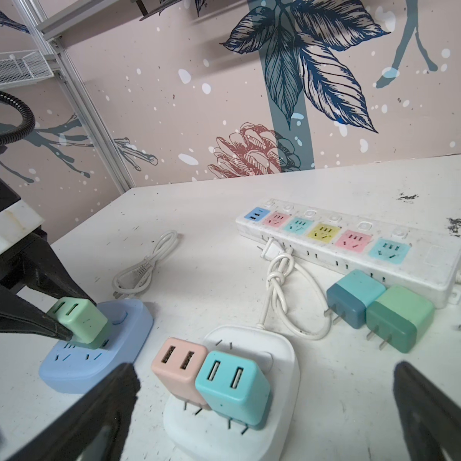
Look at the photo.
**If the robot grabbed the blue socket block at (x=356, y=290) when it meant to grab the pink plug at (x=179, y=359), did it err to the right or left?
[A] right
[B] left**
[A]

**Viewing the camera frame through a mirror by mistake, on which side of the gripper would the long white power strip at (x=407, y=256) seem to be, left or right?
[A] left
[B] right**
[A]

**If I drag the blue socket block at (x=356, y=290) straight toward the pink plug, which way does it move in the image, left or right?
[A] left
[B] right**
[A]

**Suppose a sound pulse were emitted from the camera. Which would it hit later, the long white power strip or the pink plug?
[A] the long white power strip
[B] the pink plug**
[A]

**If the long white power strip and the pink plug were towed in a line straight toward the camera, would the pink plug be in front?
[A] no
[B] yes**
[B]

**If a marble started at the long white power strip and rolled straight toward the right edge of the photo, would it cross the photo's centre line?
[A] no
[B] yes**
[A]

